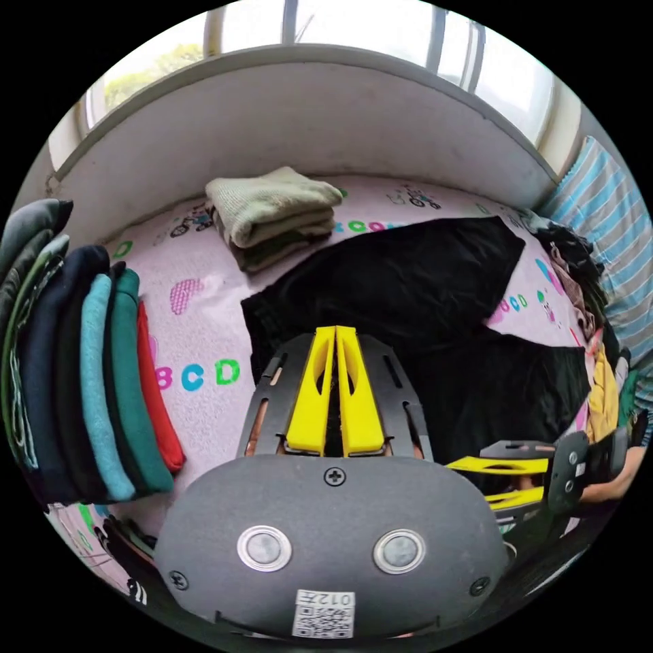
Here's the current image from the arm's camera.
For pixel (417, 222) versus pixel (211, 208), the deeper object is pixel (417, 222).
From where the picture was taken, pixel (256, 254) is about 296 millimetres away.
In camera coordinates, pixel (272, 190) has a depth of 251 millimetres.
Going straight from pixel (417, 222) to pixel (272, 190) covers 386 millimetres.
The photo places pixel (249, 425) at a depth of 66 millimetres.
